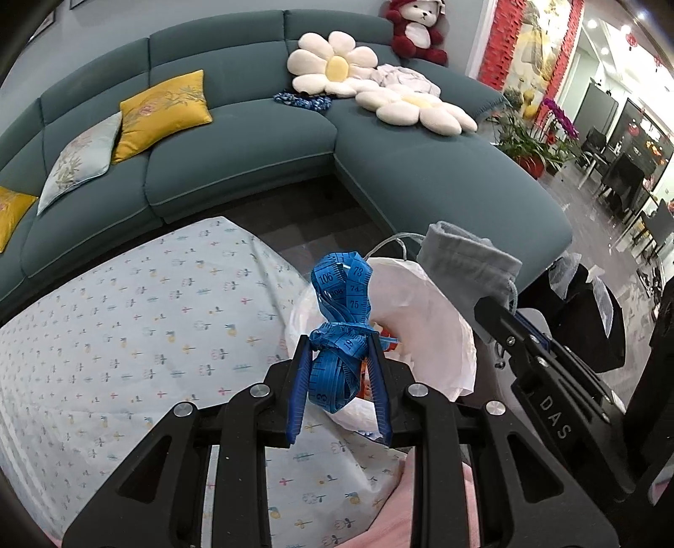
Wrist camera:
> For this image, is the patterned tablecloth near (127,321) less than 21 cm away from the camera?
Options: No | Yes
No
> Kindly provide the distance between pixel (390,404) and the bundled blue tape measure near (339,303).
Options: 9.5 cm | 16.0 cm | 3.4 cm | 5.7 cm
5.7 cm
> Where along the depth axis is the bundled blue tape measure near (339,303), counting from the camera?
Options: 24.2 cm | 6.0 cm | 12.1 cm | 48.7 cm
12.1 cm
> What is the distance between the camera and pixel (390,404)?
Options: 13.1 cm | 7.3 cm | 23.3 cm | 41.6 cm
7.3 cm
